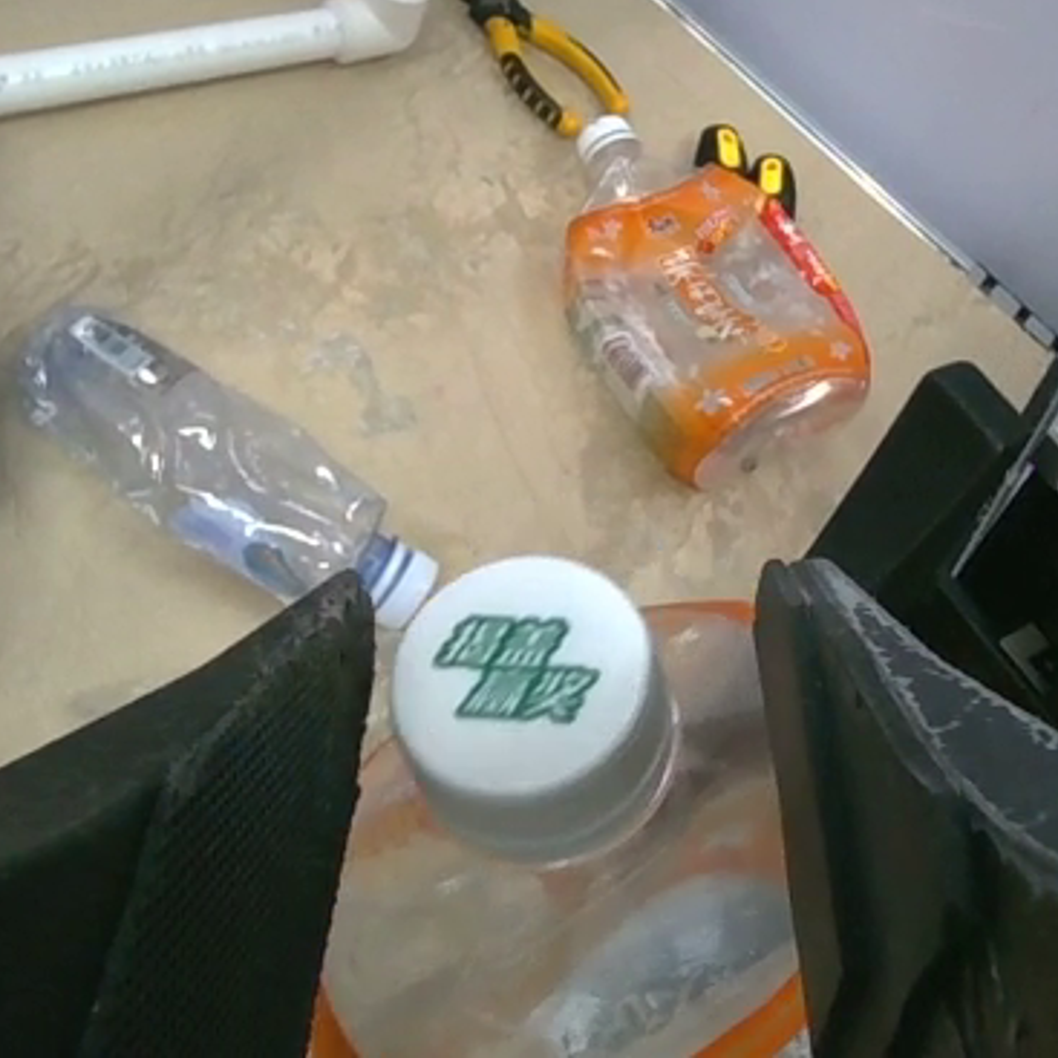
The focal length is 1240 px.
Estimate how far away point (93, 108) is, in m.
0.569
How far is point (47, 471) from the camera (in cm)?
47.8
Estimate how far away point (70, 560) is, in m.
0.466
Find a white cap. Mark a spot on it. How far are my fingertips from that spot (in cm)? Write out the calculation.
Where the fingertips would meet: at (586, 581), depth: about 14.8 cm
White cap: at (529, 690), depth: about 12.4 cm
Forward = object depth - fingertip depth = 12.4 - 14.8 = -2.4 cm
Right of the fingertips: about -0.5 cm
Down from the fingertips: about 0.7 cm
Total distance = sqrt(forward^2 + right^2 + down^2) = sqrt((-2.4)^2 + (-0.5)^2 + 0.7^2) = 2.5 cm
